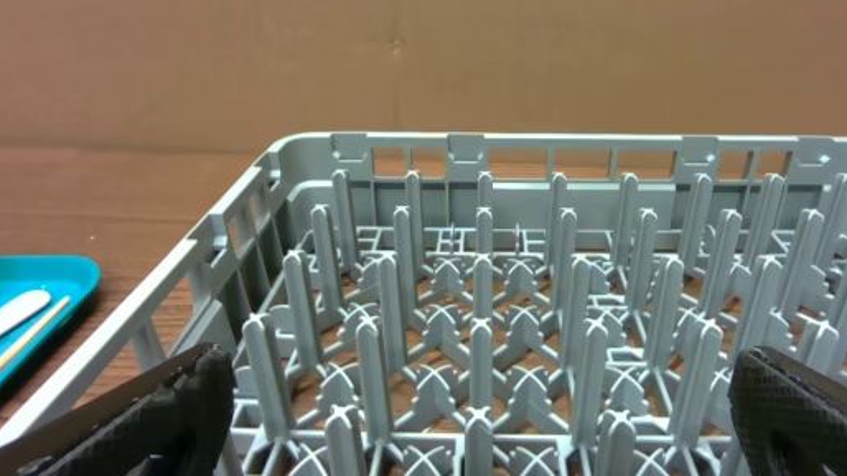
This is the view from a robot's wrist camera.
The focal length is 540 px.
In camera coordinates, the thin wooden stick has a depth of 14.1 in.
Measured left/right from the fingertips, the grey plastic rack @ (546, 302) sits 1.8 in right.
The forward distance from the fingertips along the approach axis to the grey plastic rack is 9.7 in.
